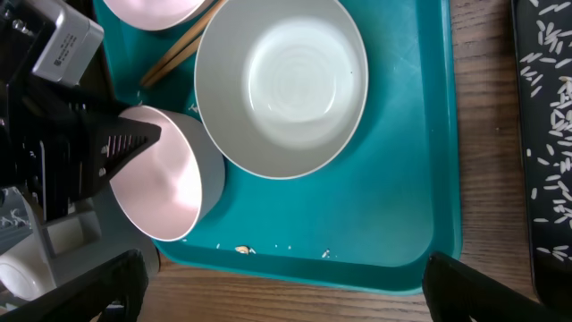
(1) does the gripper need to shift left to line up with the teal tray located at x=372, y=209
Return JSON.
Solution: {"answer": false}
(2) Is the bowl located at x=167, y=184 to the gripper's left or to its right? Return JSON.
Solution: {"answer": "left"}
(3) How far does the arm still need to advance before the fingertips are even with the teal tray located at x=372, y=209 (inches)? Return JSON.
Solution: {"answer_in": 4.3}
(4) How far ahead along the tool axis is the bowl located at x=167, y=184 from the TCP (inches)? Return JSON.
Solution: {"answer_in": 7.5}
